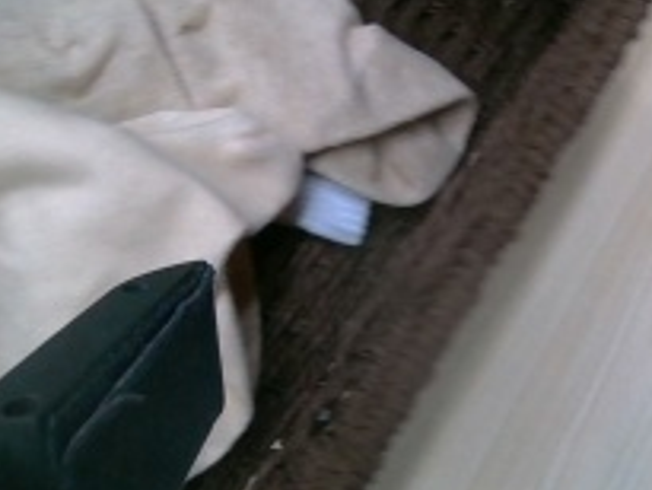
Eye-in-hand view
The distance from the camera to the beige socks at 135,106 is twenty-three centimetres.
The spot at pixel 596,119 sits twenty-seven centimetres from the camera.
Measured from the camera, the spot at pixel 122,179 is nineteen centimetres away.
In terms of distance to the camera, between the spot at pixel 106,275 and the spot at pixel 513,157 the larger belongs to the spot at pixel 106,275.
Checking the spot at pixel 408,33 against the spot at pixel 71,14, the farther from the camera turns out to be the spot at pixel 408,33.
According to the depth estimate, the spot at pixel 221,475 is twenty-three centimetres from the camera.
